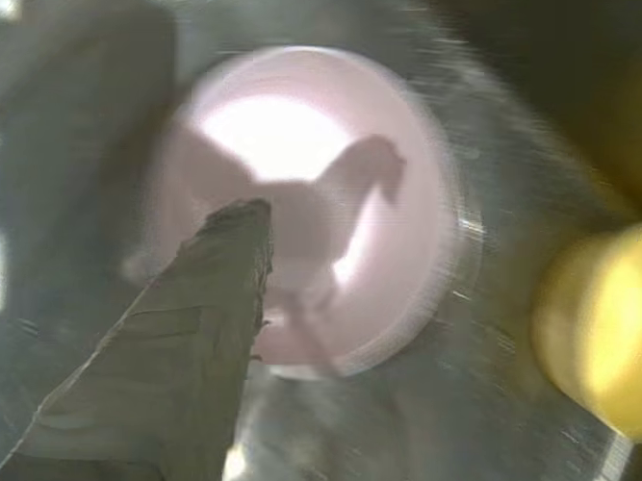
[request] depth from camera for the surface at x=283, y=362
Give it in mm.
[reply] 285
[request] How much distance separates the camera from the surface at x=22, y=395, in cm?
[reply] 24.5
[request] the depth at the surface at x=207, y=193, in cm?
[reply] 26.8
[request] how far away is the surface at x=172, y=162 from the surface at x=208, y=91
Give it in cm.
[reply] 3.3
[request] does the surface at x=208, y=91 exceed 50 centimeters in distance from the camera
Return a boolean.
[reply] False
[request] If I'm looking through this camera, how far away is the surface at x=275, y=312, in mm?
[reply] 290
